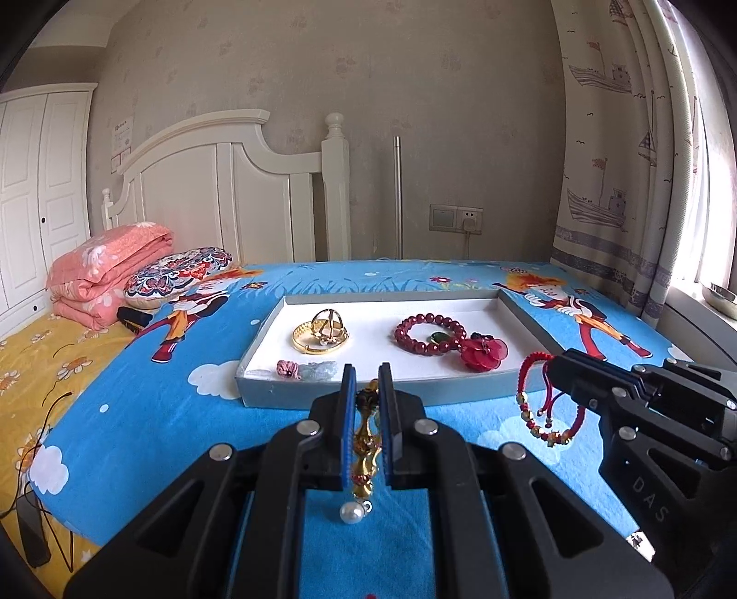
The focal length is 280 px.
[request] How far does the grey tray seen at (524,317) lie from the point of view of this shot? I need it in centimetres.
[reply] 29.4 cm
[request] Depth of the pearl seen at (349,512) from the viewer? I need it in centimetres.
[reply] 12.4 cm
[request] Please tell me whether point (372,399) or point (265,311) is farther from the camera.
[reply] point (265,311)
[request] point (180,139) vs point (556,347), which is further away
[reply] point (180,139)
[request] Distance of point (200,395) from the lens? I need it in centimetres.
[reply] 22.2 cm
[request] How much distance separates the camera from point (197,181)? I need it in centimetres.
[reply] 92.3 cm
